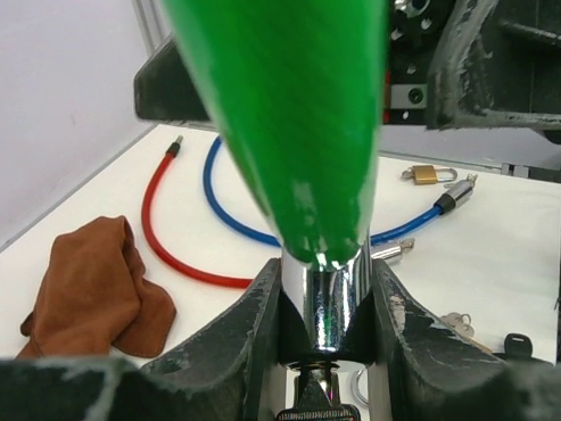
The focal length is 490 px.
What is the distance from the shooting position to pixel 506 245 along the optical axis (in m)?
0.58

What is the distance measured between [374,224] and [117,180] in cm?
42.4

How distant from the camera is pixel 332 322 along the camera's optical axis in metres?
0.11

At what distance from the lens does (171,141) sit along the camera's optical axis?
2.921 ft

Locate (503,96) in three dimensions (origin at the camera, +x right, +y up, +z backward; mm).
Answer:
(54, 28, -113)

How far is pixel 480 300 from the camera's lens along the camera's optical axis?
0.53 meters

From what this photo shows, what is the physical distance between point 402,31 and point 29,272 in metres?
0.64

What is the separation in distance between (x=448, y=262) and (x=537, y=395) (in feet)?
1.89

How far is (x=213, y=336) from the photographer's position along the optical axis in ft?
0.30

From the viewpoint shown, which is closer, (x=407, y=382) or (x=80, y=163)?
(x=407, y=382)

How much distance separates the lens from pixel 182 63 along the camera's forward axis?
146mm

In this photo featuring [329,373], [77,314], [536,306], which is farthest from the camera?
[77,314]

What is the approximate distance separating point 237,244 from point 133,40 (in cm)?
46.5

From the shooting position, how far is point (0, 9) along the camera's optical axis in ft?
2.24

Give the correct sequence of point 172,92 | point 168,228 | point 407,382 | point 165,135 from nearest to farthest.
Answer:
1. point 407,382
2. point 172,92
3. point 168,228
4. point 165,135

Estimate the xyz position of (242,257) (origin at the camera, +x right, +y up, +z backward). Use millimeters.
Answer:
(-46, -60, -633)

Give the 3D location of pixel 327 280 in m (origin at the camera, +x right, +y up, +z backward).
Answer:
(0.011, -0.016, -0.113)

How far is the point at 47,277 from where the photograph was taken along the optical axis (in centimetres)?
59.3

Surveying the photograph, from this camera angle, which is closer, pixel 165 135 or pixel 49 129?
pixel 49 129

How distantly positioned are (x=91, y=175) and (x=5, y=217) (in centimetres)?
14.8

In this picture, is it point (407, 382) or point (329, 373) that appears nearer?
point (407, 382)

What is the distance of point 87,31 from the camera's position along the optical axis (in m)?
0.81

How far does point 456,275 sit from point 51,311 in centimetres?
45.3
